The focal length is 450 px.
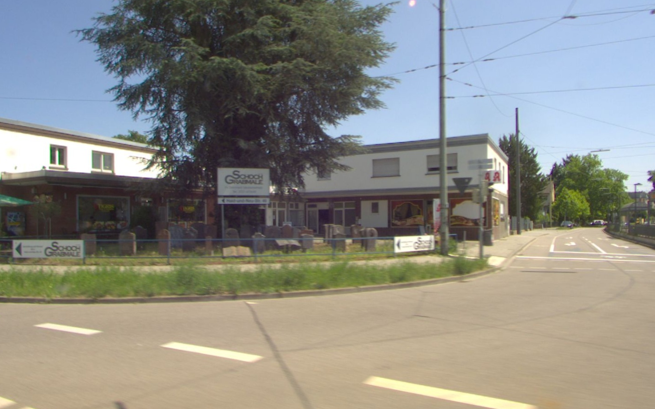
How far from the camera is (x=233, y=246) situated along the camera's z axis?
52.4 ft

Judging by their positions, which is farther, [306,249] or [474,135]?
[474,135]

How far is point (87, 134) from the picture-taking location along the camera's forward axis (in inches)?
1111

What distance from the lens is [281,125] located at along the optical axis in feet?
68.9

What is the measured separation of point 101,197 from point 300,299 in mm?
23936

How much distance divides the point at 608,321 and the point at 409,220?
92.1 ft

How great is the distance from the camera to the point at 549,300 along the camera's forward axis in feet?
31.5

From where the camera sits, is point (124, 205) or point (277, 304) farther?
point (124, 205)

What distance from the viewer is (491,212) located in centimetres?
3312

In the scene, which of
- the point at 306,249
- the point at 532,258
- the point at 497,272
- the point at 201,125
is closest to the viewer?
the point at 497,272

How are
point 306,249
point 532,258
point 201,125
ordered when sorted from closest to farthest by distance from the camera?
1. point 306,249
2. point 201,125
3. point 532,258

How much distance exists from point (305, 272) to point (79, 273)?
229 inches

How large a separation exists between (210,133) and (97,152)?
39.2 feet

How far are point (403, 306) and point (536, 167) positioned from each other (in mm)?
71909

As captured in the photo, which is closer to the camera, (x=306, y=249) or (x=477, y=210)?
(x=306, y=249)

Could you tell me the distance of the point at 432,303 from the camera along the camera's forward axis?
31.0 ft

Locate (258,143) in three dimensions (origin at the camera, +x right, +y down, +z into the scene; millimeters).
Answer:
(-3279, -2778, 21315)

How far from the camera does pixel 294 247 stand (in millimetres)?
16525

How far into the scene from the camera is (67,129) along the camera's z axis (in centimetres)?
2694

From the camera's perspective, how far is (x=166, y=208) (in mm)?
28756

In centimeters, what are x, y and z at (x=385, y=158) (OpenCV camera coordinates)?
(431, -332, 3454)

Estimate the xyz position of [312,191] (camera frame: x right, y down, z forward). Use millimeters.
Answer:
(-1296, -1003, 37177)

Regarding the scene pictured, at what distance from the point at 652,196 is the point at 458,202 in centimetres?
1581
